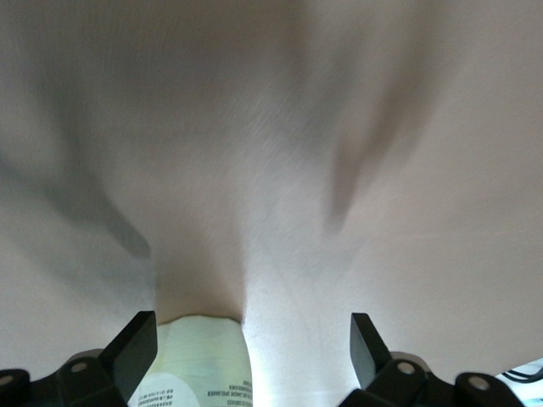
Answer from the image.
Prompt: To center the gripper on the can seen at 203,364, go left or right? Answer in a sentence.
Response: With the gripper as reference, the can seen at 203,364 sits to the left.

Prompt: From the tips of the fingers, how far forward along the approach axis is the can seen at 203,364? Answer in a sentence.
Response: The forward offset of the can seen at 203,364 from the gripper's fingertips along the approach axis is 0.022 m.

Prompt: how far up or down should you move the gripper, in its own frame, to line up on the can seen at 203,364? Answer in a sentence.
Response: Looking through the wrist camera, the vertical separation between the gripper's forward line and the can seen at 203,364 is 0.031 m down.

